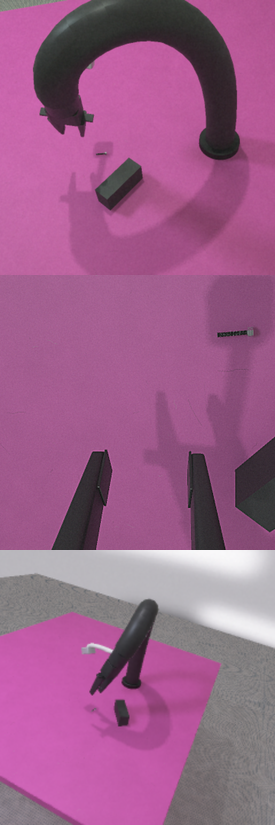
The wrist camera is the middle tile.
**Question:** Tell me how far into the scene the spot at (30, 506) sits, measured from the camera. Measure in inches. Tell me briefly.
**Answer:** The spot at (30, 506) appears at a camera distance of 14.0 in.

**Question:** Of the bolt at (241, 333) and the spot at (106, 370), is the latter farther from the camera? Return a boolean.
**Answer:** true

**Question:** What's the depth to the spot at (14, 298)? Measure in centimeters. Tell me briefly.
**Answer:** Relative to the camera, the spot at (14, 298) sits at a depth of 24.5 cm.

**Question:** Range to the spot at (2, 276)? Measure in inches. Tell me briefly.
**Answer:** Measured from the camera, the spot at (2, 276) is 9.4 in away.

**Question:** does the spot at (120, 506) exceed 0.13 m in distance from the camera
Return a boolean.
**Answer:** true

